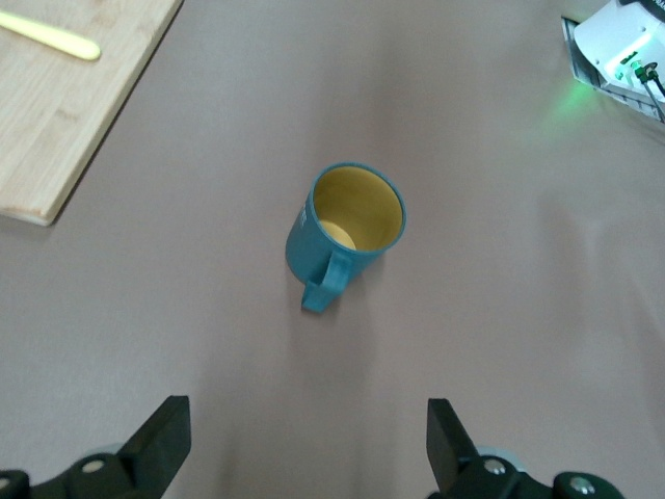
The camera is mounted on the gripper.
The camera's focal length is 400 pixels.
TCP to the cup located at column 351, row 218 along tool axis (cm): 21.6
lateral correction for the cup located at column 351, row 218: right
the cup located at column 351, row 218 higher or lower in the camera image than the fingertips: higher
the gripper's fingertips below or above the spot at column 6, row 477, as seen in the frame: above
